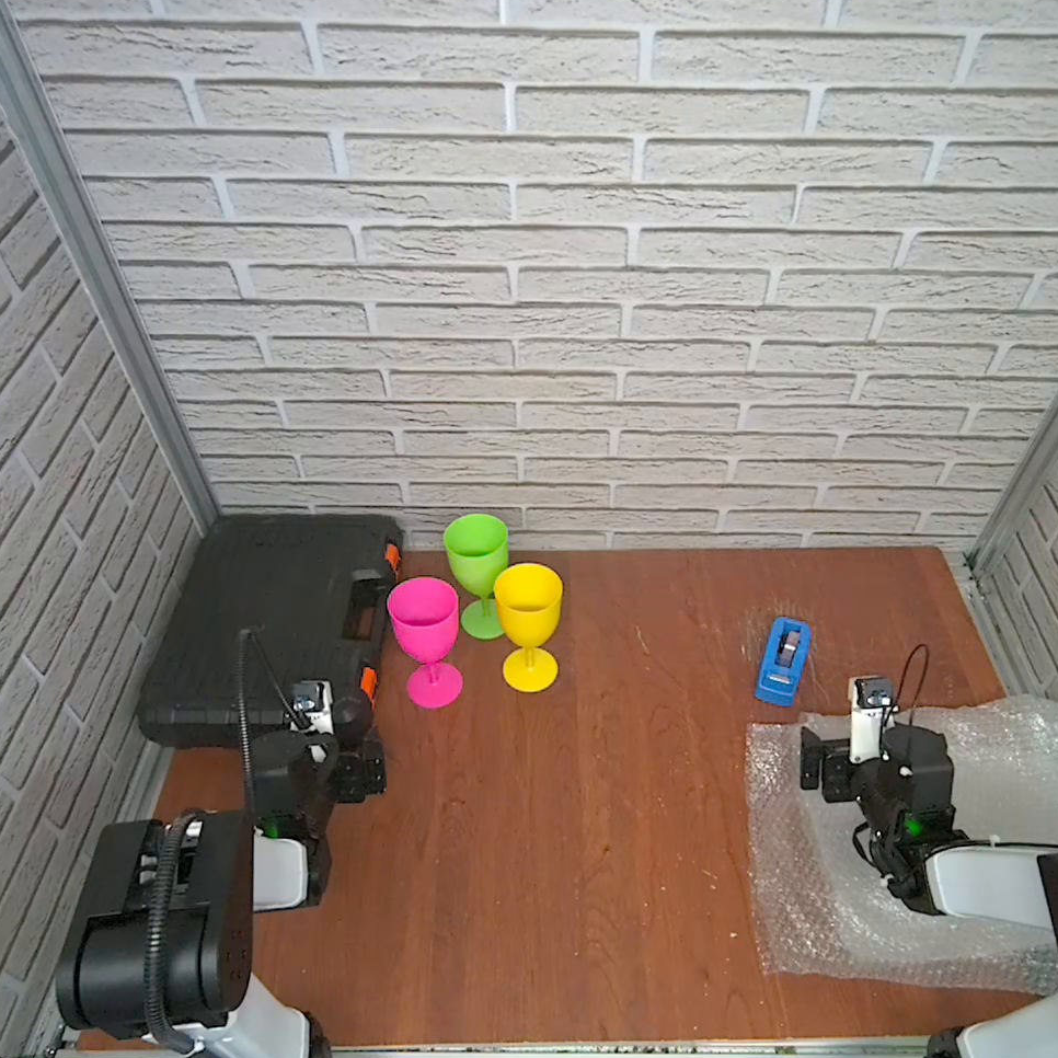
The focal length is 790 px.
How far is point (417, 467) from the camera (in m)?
1.147
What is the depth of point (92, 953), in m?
0.458
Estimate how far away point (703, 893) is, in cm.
90.2
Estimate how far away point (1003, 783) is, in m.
0.965
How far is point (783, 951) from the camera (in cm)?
84.7
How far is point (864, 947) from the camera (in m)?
0.840
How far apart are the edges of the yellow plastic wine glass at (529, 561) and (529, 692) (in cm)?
19.3
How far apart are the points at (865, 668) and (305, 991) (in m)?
0.813
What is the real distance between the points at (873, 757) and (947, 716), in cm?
21.5
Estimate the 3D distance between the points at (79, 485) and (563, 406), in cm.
58.9
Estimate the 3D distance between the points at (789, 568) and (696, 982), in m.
0.636
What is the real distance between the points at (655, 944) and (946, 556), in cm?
78.5
